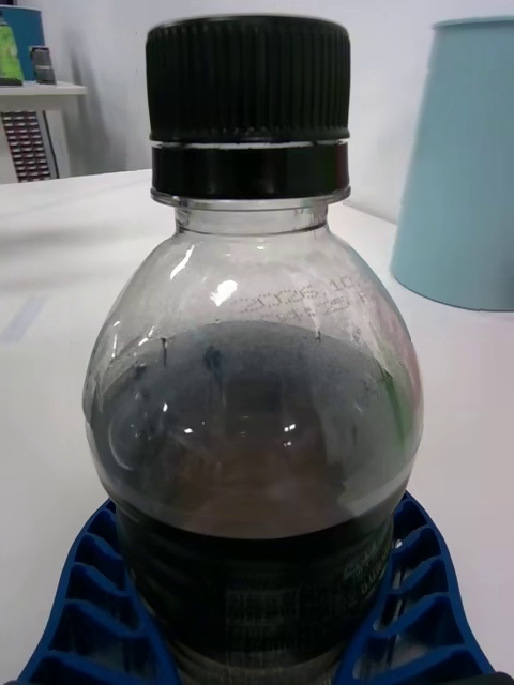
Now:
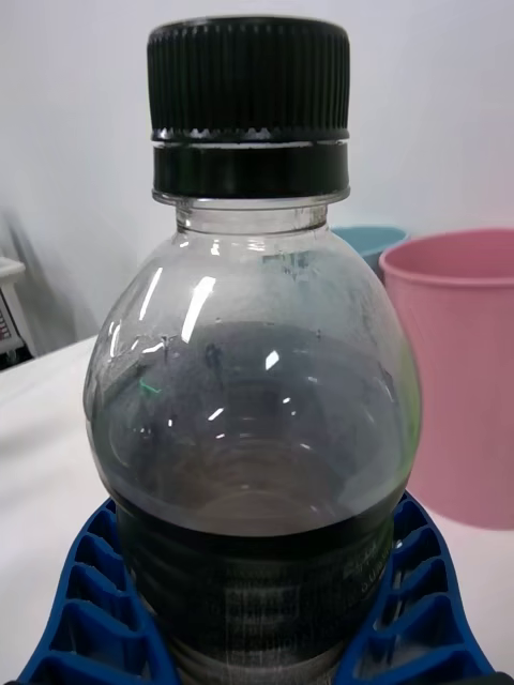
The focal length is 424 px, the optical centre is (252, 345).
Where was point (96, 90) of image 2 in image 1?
out of view
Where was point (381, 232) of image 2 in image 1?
out of view
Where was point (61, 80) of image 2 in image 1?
out of view
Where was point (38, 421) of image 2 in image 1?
[95, 223]
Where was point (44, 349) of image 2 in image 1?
hidden
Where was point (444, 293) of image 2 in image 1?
out of view
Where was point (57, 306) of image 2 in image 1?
[109, 151]
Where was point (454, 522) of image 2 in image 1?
out of view
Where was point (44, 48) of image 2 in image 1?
out of view
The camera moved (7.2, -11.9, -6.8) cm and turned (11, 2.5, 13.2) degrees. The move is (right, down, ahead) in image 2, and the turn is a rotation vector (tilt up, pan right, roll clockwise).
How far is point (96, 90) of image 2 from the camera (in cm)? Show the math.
In image 1: out of view, so can't triangulate
Depth ≈ 85.2 cm
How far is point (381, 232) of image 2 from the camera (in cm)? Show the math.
In image 1: out of view, so can't triangulate
Depth ≈ 48.9 cm
